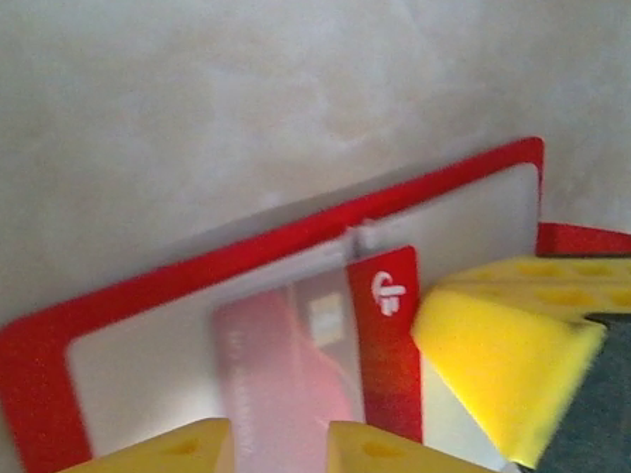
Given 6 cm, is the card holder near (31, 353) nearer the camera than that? No.
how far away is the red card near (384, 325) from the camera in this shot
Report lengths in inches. That's 5.1 in.
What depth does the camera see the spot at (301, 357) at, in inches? Roughly 4.6 in from the viewpoint.
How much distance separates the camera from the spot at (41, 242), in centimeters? Approximately 8.4 cm.
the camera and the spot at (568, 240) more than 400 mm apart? No.
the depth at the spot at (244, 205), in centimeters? About 10.9 cm.
